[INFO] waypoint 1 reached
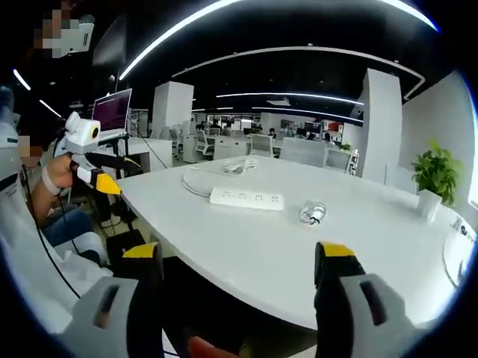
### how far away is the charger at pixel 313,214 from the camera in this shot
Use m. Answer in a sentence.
Measured from the camera, the charger at pixel 313,214 is 0.35 m away.

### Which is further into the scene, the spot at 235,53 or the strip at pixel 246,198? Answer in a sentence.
Between the spot at 235,53 and the strip at pixel 246,198, the one lying at greater depth is the spot at 235,53.

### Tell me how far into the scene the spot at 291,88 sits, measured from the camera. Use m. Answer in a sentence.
Measured from the camera, the spot at 291,88 is 4.12 m away.

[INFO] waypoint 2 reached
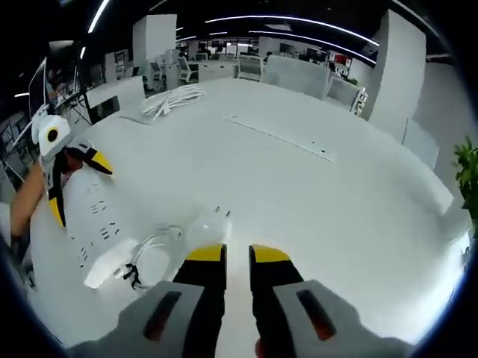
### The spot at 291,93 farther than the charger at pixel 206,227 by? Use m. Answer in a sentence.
The depth of the spot at 291,93 exceeds that of the charger at pixel 206,227 by 0.50 m.

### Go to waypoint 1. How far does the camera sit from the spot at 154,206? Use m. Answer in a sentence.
The range from the camera to the spot at 154,206 is 0.37 m.

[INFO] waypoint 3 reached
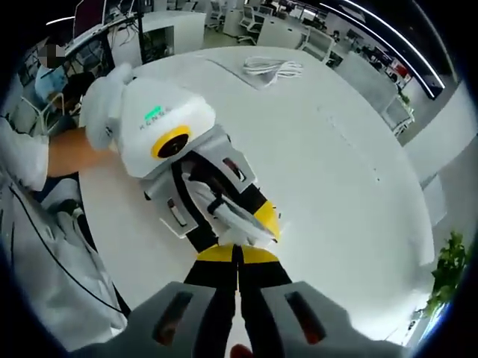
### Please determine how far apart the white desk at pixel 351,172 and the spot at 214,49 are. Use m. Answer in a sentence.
The Euclidean distance from the white desk at pixel 351,172 to the spot at 214,49 measures 0.62 m.

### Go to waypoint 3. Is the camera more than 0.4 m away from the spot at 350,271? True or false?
False

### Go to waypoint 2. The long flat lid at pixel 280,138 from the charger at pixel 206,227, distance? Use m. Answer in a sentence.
The direct distance between the long flat lid at pixel 280,138 and the charger at pixel 206,227 works out to 0.24 m.

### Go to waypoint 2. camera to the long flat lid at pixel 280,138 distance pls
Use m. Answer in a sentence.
The camera depth at the long flat lid at pixel 280,138 is 0.32 m.

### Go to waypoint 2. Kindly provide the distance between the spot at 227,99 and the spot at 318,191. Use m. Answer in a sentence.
In the real scene, the spot at 227,99 and the spot at 318,191 are separated by 0.43 m, point to point.

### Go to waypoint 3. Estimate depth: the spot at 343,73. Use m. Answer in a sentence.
The spot at 343,73 appears at a camera distance of 0.74 m.

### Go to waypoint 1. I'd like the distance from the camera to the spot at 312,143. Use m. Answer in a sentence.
Relative to the camera, the spot at 312,143 sits at a depth of 1.35 m.

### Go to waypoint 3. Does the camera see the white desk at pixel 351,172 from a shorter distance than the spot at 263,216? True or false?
False

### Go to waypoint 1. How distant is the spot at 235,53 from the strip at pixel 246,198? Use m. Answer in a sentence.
The strip at pixel 246,198 and the spot at 235,53 are 3.55 m apart.

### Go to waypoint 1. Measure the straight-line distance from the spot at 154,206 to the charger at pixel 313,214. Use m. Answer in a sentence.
The distance from the spot at 154,206 to the charger at pixel 313,214 is 0.41 m.

